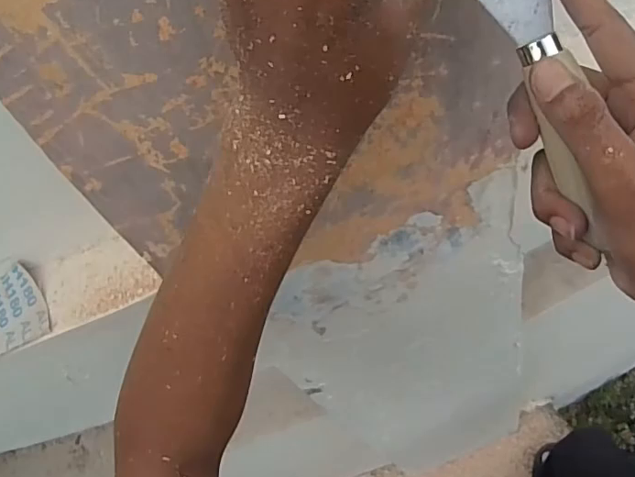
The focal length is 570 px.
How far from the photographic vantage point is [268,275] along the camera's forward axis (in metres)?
0.244

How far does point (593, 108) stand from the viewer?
0.546 ft

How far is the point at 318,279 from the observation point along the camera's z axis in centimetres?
43.4

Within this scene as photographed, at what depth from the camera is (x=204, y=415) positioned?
0.285 m

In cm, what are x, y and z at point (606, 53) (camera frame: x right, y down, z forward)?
(10.2, -6.3, 17.2)

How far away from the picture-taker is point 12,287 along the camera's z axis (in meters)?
0.414

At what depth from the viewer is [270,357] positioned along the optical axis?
522mm

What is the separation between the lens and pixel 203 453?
0.308 metres

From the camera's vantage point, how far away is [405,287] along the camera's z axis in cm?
48.4

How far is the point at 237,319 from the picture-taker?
0.256 metres
